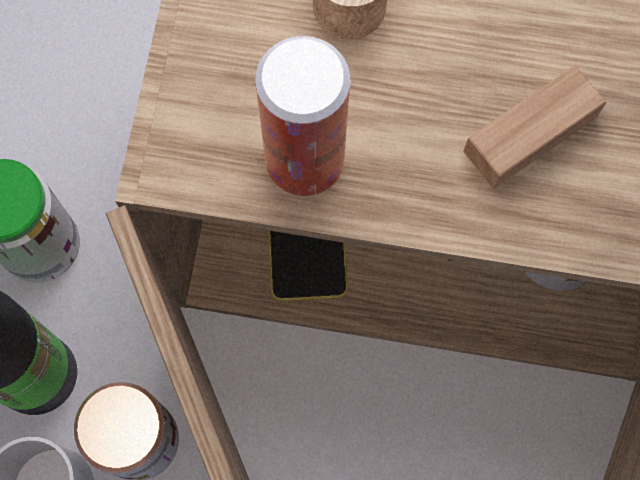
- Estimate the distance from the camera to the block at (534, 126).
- 70.4 centimetres
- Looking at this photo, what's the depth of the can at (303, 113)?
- 59.0 centimetres
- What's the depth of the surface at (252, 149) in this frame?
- 72.7 centimetres
